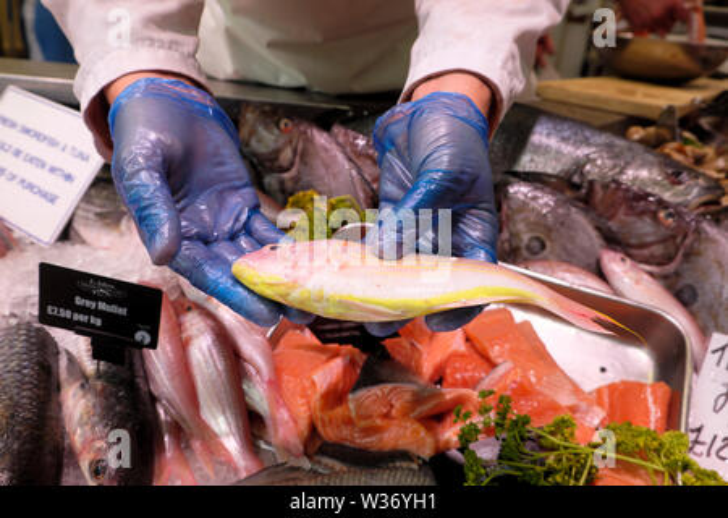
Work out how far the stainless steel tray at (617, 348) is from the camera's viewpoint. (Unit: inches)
around 23.2 in
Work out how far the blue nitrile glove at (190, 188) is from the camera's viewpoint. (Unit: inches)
around 18.7 in
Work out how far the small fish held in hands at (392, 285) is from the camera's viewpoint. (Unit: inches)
around 15.8 in
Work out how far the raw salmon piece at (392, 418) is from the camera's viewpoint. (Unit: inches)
around 19.3 in
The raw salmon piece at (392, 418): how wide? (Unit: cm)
around 4.7 cm
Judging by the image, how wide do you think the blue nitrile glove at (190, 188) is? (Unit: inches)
around 3.2 in
